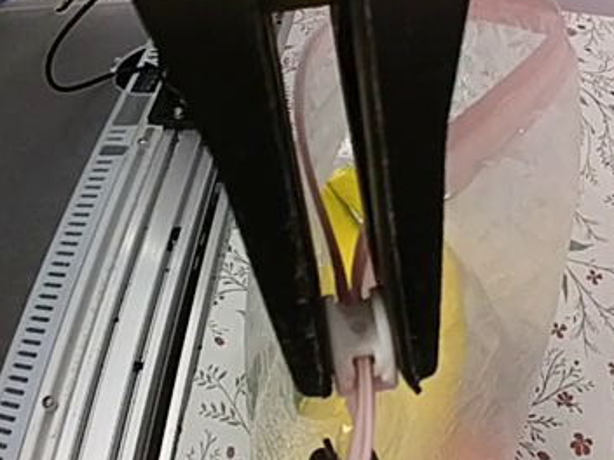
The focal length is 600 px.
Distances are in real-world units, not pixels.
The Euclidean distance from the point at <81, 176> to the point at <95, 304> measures 15.3cm.
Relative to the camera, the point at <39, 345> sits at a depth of 43.8cm.
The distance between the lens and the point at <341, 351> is 8.4cm.
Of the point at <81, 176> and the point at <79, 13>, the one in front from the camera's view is the point at <81, 176>.
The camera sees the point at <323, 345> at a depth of 8.3cm.
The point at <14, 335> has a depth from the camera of 44.6cm.
